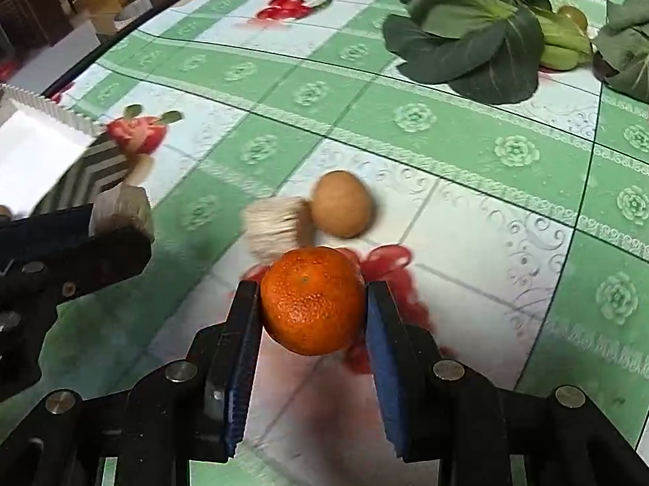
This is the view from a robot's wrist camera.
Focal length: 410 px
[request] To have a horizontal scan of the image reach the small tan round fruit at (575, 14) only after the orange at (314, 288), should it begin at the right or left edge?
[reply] Left
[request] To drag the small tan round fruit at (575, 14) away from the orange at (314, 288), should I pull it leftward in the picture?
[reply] No
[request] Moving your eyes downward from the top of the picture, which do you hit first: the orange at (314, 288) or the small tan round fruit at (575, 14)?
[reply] The small tan round fruit
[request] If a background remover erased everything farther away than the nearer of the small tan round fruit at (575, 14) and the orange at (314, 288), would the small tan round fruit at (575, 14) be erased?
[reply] Yes
